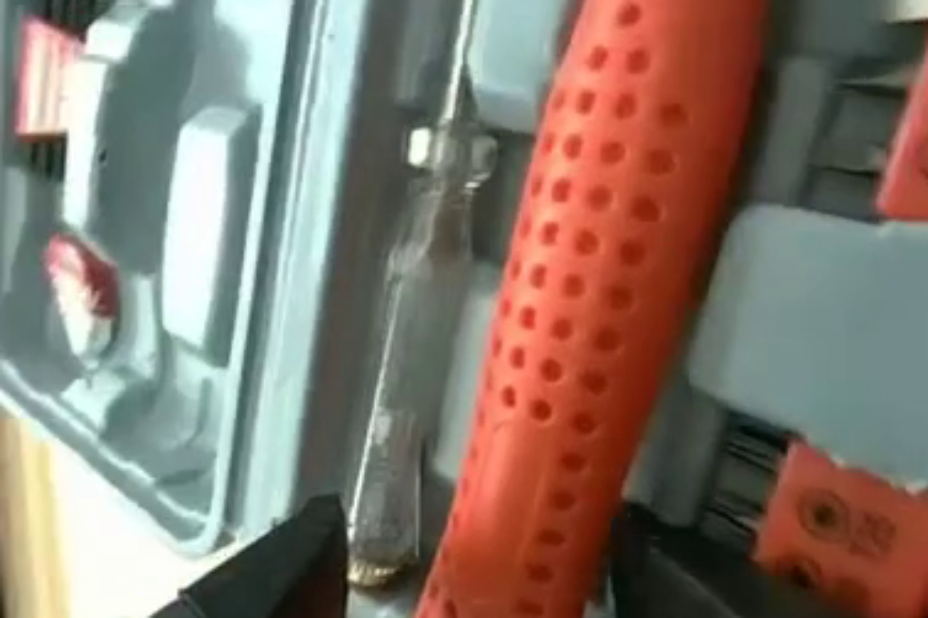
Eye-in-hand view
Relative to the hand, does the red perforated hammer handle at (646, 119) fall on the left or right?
right

